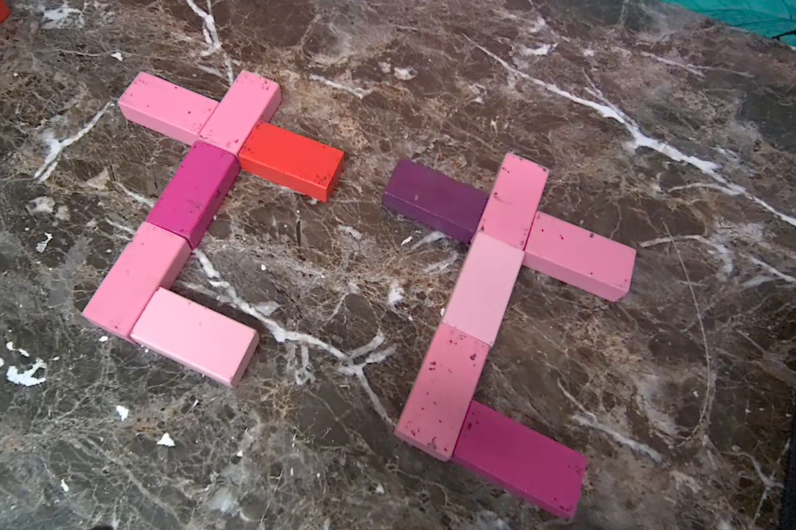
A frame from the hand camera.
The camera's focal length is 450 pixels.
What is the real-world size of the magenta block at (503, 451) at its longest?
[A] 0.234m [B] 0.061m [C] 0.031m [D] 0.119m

B

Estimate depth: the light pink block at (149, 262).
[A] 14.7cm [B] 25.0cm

B

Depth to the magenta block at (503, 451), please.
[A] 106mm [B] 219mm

B

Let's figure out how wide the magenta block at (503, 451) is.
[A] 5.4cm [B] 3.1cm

B

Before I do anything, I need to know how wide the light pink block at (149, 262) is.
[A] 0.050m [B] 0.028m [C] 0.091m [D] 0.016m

B

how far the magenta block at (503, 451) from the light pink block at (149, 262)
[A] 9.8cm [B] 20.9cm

B

